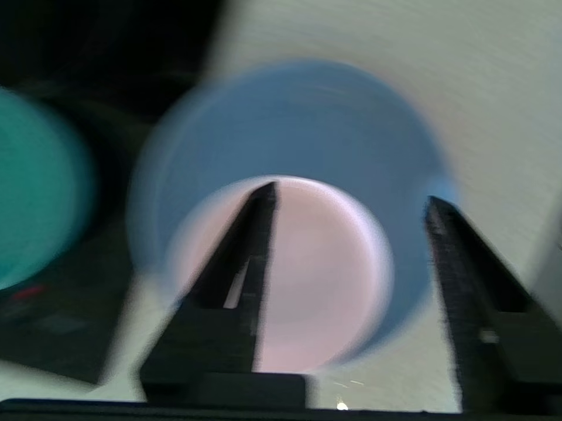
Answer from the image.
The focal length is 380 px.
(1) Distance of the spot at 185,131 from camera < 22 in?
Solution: yes
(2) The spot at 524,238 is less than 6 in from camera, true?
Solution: no
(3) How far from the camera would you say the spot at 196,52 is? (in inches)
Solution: 10.1 in
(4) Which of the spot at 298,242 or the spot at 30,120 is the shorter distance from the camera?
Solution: the spot at 30,120
